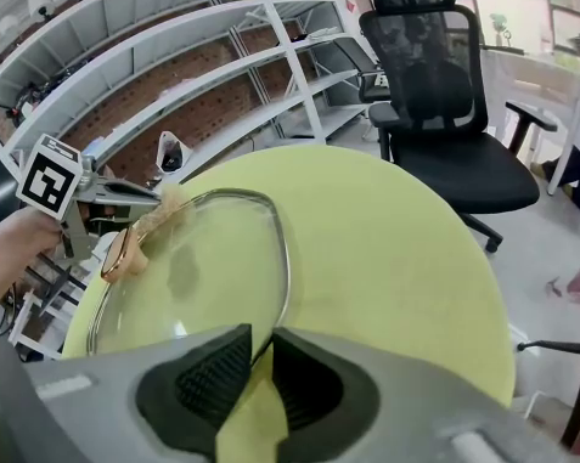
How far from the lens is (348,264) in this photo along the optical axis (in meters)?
0.133

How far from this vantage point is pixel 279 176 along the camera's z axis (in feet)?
0.814

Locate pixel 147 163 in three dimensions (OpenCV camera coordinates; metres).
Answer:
(-1.259, -0.632, 1.293)

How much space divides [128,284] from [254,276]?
0.213 meters

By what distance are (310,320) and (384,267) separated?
62 mm

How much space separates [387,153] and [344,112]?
1.825m

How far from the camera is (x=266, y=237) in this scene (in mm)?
171

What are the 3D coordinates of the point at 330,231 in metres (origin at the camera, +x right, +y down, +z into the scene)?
(0.035, 0.000, 0.158)

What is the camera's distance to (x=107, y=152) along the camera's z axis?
0.916 meters

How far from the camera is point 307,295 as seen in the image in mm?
126

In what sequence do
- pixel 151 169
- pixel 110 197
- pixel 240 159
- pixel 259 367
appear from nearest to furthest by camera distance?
pixel 259 367
pixel 110 197
pixel 240 159
pixel 151 169

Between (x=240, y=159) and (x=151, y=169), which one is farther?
(x=151, y=169)

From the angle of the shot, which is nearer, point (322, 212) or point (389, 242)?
point (389, 242)

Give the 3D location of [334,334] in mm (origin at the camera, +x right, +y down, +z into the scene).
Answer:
(29, 62, 103)

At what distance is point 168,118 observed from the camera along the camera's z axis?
126.5cm

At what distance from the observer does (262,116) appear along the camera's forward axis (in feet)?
4.220

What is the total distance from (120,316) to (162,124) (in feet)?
5.832

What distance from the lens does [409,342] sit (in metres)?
0.087

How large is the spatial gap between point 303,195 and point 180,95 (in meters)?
1.181

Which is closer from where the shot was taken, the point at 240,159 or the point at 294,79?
the point at 240,159

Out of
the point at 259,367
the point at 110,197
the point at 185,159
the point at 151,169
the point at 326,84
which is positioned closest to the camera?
the point at 259,367

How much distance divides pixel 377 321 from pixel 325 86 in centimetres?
205.2

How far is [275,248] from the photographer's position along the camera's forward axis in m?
0.158
